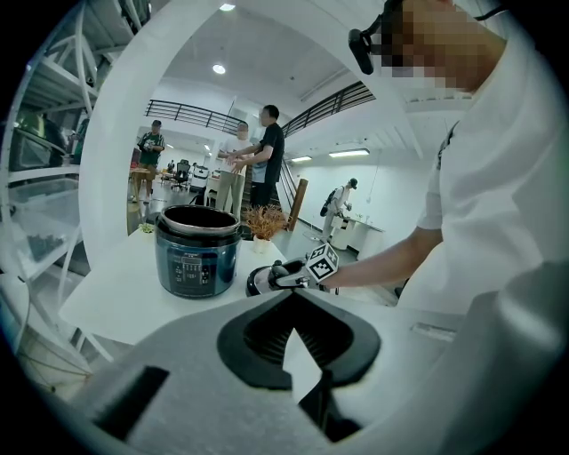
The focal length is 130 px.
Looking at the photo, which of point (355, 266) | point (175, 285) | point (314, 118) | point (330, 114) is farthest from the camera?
point (314, 118)

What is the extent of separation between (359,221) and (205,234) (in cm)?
309.9

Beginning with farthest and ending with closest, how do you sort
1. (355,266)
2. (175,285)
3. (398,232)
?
(398,232) → (355,266) → (175,285)

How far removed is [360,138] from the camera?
2512 mm

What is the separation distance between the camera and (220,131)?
4.41 metres

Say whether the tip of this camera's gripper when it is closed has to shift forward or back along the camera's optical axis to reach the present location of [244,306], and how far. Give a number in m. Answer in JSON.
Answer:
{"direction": "back", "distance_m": 0.032}

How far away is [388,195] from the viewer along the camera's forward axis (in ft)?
8.01

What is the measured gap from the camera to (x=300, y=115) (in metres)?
3.76

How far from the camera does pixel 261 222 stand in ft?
2.11

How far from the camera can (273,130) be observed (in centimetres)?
127.0

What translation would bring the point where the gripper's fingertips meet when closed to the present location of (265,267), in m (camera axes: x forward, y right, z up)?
(0.418, -0.102, -0.121)

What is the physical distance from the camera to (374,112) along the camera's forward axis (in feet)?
5.10

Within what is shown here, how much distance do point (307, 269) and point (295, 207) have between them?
284.4 cm

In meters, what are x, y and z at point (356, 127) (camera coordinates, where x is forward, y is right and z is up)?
(2.172, 1.383, 1.979)

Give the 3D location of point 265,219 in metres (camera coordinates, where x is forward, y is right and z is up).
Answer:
(0.648, -0.112, 0.031)

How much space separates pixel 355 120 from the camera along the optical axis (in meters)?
2.01

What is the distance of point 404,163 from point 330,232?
7.458ft

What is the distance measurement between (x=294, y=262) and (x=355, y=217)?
3.11 meters

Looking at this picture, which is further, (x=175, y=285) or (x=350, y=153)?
(x=350, y=153)

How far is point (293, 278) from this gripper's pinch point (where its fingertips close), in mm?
293

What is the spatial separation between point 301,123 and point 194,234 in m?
4.76

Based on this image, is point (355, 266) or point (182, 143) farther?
point (182, 143)

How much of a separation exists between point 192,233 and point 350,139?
3633 millimetres

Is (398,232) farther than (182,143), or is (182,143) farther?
(182,143)

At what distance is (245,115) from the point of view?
4.47 meters

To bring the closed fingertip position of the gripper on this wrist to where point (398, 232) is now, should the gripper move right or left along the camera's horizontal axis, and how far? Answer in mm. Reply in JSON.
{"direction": "right", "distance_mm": 2155}

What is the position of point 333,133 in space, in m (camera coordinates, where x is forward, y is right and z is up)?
(2.742, 1.084, 2.192)
